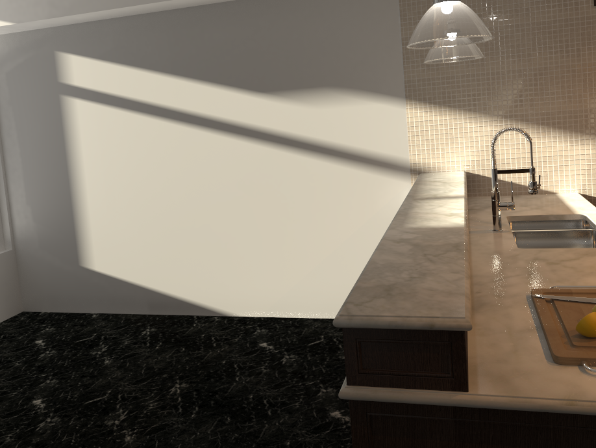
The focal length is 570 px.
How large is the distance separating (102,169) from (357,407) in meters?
3.90

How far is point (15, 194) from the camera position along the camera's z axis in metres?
5.14

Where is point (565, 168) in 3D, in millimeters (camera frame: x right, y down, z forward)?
(1799, -375, 3836)

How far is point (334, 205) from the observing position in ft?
14.2

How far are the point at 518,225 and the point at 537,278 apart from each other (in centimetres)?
121

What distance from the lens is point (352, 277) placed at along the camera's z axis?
4415 millimetres

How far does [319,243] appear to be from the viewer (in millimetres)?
4432

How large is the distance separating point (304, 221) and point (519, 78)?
6.06 ft

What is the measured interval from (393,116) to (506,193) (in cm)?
95

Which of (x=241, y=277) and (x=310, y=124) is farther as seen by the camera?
(x=241, y=277)

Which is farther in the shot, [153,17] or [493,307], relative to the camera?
[153,17]

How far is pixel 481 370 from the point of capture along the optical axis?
150 centimetres

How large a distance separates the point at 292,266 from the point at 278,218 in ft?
1.27

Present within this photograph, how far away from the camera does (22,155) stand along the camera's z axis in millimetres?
5033

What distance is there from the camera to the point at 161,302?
16.2ft

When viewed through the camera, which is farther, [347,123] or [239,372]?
[347,123]

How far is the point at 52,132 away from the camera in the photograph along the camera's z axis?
193 inches

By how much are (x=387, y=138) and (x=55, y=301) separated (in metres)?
3.31

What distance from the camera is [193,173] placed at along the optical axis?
4.61 m

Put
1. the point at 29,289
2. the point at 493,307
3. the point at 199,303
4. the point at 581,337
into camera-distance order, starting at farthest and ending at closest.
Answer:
the point at 29,289, the point at 199,303, the point at 493,307, the point at 581,337

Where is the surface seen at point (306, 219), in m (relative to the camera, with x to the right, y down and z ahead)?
(0.06, -0.04, 4.42)

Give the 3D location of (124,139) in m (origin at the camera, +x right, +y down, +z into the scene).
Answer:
(-1.44, -0.70, 4.72)

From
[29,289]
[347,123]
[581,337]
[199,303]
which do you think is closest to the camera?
[581,337]
